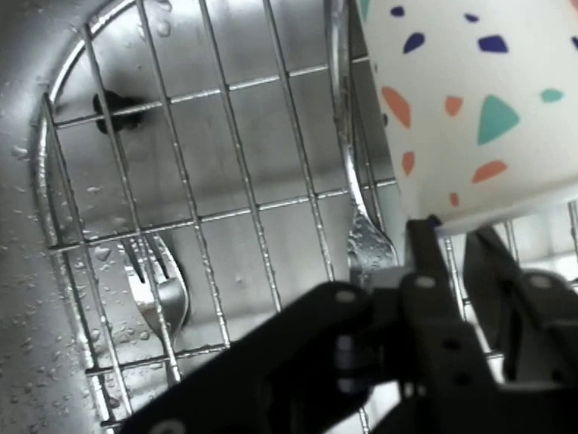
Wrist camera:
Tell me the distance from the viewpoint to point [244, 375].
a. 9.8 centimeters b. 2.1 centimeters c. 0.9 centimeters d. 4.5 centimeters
a. 9.8 centimeters
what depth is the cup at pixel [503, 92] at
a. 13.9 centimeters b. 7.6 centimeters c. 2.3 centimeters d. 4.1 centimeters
a. 13.9 centimeters
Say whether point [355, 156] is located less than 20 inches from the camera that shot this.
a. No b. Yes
b. Yes
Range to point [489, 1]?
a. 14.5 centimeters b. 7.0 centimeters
a. 14.5 centimeters
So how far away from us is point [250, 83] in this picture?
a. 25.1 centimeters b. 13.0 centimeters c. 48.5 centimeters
a. 25.1 centimeters
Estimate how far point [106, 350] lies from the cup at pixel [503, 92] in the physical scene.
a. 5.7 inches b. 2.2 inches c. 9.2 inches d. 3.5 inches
c. 9.2 inches
